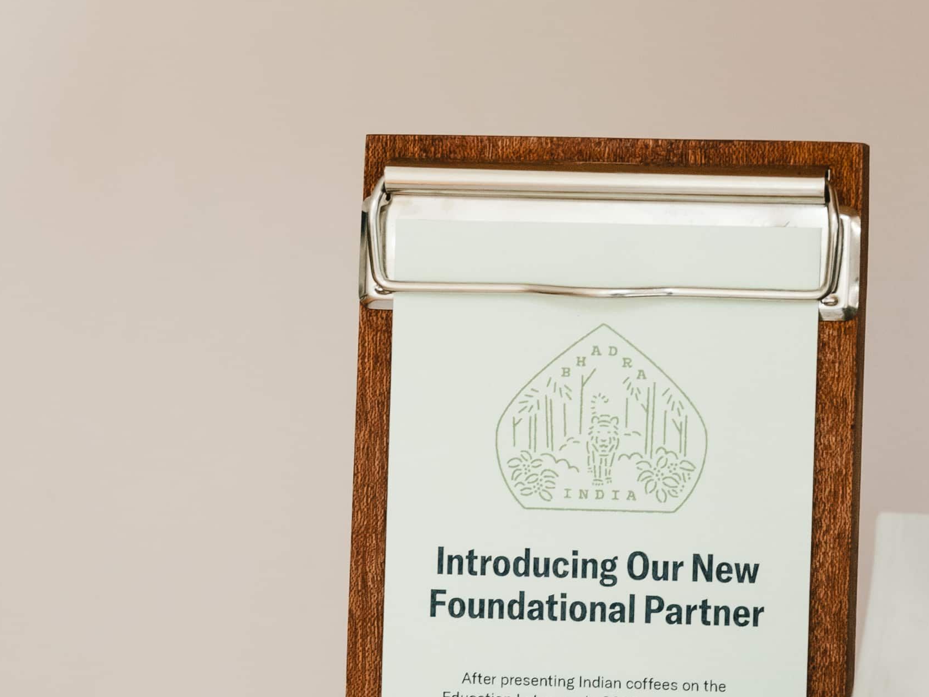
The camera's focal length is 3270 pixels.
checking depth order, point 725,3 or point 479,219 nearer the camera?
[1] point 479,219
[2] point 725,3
[1]
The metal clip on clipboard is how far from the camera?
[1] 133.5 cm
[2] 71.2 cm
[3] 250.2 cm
[2]
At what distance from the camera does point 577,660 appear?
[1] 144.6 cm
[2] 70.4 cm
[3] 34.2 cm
[2]
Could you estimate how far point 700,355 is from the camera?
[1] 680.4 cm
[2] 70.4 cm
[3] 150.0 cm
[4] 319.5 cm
[2]
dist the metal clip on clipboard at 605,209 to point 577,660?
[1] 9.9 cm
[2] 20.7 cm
[1]
